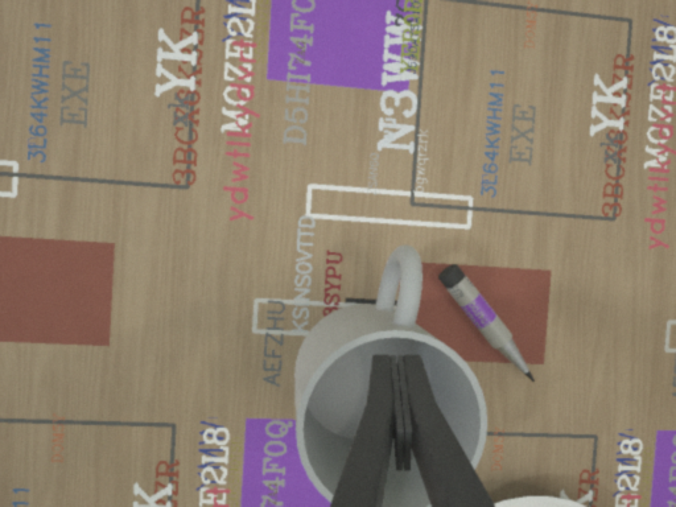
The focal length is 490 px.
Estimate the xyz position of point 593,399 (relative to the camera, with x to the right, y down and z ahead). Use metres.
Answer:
(0.159, 0.091, 0.302)

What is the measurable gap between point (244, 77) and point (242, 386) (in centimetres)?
17.7

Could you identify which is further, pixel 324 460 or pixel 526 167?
pixel 526 167

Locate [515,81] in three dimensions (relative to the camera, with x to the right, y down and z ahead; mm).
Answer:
(106, -103, 290)

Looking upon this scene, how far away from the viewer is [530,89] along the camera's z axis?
29.1 centimetres

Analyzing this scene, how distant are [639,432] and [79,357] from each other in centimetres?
34.1

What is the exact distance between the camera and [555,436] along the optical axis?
0.986ft

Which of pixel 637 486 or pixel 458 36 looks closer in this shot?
pixel 458 36

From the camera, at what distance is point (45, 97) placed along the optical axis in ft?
0.869

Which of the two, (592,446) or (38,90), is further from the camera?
(592,446)

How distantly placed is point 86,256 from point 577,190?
29.0 centimetres

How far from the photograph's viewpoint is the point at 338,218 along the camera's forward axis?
28.3cm

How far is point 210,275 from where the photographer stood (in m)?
0.277

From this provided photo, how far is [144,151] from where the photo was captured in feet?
0.889

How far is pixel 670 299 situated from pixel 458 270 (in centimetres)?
14.3

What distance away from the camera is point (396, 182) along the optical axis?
0.285m

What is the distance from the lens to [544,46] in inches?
11.44
